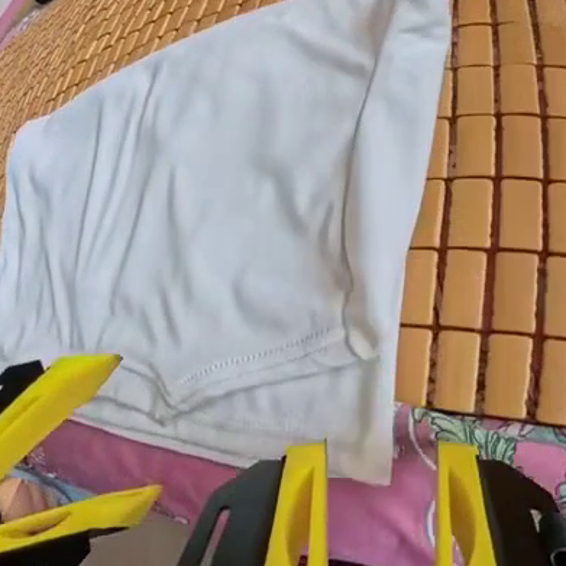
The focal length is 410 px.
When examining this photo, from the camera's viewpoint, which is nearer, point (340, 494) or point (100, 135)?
point (340, 494)

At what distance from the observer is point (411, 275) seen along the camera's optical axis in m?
0.214

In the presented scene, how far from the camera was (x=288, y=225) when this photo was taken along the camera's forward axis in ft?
0.849

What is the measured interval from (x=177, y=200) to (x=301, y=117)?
106 mm

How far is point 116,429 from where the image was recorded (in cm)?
28.3

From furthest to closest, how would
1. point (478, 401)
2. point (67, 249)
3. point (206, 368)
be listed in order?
1. point (67, 249)
2. point (206, 368)
3. point (478, 401)

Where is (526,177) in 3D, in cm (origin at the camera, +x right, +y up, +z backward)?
(12.7, 6.8, -20.4)

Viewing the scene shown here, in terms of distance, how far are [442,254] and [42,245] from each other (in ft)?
1.236

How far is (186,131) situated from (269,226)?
14.0 centimetres

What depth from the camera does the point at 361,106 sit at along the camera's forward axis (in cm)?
26.3

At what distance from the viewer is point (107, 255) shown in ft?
1.099

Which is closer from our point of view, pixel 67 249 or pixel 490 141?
pixel 490 141

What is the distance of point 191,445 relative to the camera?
0.244 m

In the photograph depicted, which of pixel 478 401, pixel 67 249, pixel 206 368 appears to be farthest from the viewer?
pixel 67 249

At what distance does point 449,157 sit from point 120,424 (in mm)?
279

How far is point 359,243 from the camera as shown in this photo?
0.228 m

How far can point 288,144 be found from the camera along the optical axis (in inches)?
11.11

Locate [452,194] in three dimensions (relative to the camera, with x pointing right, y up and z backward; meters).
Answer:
(0.090, 0.054, -0.219)

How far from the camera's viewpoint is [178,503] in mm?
242

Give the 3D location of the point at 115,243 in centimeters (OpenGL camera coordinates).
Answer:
(-13.6, 3.8, -33.5)

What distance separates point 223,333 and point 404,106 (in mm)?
177

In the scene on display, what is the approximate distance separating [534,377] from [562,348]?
21mm
